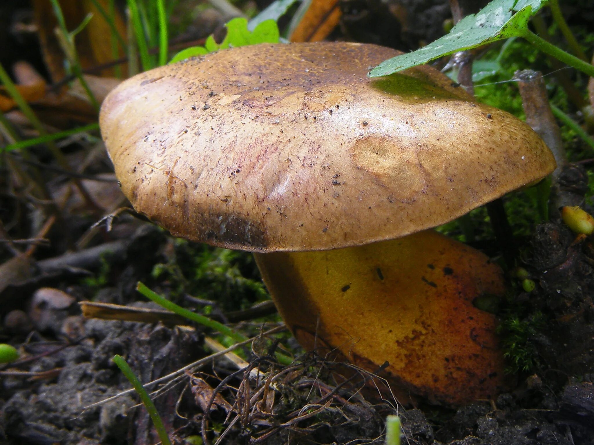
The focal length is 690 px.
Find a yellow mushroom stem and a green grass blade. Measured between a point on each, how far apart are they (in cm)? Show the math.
Yellow mushroom stem: pixel (398, 312), depth ≈ 14.8 cm
Green grass blade: pixel (201, 319), depth ≈ 15.9 cm
Offset across the image ≈ 4.4 cm
Depth offset = 15.9 − 14.8 = 1.1 cm
Distance = √(offset across the image² + depth offset²) = √(4.4² + 1.1²) = 4.5 cm
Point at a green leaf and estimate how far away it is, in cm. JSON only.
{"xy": [234, 38], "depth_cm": 19.2}
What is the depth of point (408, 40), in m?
0.23
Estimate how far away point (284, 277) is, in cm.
15.1
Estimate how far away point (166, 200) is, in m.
0.13
